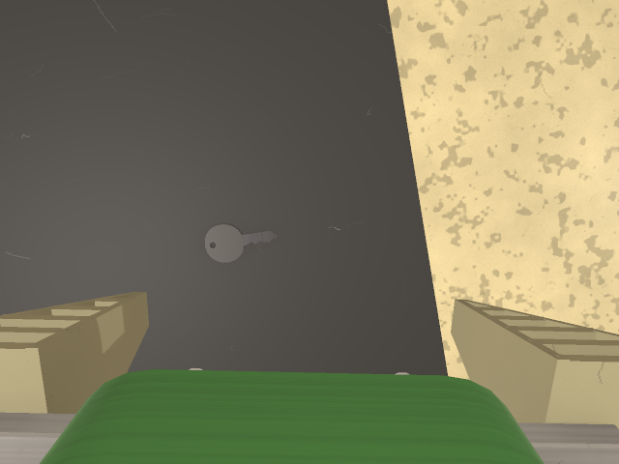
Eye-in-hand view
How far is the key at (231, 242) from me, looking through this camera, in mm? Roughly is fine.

295

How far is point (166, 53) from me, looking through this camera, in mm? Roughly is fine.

276

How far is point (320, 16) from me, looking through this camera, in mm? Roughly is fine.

271

